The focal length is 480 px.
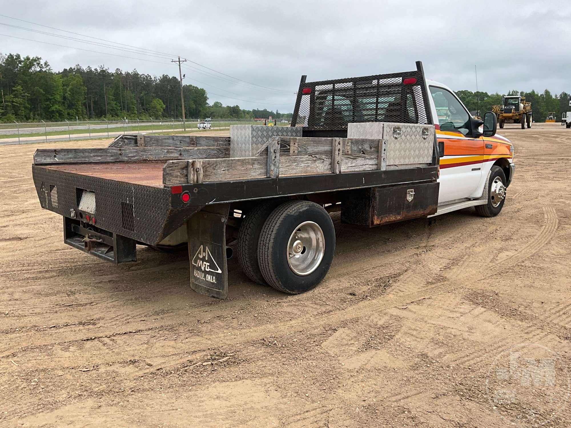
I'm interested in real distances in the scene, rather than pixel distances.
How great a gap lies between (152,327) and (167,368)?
688 millimetres

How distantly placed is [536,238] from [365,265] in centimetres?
276

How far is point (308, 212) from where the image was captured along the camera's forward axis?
439 cm

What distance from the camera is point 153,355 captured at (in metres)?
3.39

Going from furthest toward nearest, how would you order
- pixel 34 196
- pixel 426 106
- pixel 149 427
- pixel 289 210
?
pixel 34 196 > pixel 426 106 > pixel 289 210 > pixel 149 427

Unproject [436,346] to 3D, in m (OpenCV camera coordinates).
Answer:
(1.09, 0.96, 3.50)

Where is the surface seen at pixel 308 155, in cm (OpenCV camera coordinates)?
(21, -52, 429)

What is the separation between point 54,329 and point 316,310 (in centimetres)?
209

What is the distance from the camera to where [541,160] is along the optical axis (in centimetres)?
1623

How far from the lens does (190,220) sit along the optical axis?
162 inches

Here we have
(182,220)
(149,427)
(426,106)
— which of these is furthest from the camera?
(426,106)

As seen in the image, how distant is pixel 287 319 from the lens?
13.0 ft

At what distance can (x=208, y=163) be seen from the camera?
3.52m

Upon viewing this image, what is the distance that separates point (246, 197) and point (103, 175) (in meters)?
1.43

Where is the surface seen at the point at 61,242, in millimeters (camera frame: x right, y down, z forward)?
(-2912, 373, 6289)

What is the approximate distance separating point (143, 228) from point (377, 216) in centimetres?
261

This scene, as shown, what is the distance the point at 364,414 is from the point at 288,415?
16.8 inches

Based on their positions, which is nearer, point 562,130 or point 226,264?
point 226,264

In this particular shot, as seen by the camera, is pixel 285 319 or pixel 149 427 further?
pixel 285 319

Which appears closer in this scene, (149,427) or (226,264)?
(149,427)

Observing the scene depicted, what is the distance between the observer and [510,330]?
3760 mm

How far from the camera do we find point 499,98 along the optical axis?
68.1 meters

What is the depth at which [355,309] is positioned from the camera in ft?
13.7
